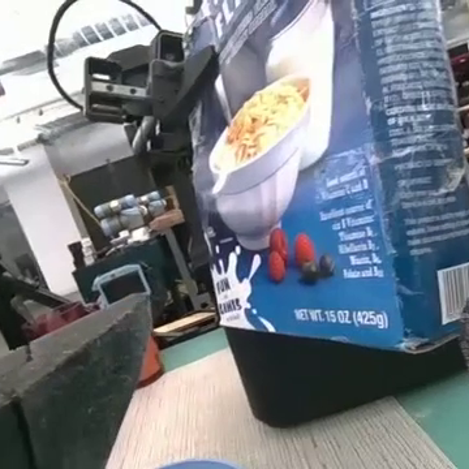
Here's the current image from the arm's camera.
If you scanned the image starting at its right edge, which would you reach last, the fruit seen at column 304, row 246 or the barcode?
the fruit
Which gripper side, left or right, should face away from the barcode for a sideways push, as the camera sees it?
left
